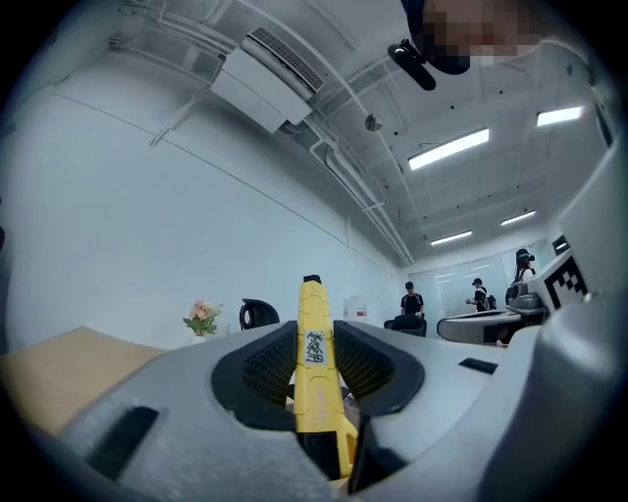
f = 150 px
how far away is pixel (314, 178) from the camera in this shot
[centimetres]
213 cm
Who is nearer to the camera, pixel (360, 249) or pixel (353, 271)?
pixel (353, 271)
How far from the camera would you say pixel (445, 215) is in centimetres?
334 cm
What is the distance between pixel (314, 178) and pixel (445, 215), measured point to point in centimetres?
399 cm
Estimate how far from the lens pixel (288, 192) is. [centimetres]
164 cm
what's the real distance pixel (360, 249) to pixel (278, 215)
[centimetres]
178 cm
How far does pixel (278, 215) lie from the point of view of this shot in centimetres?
144 cm
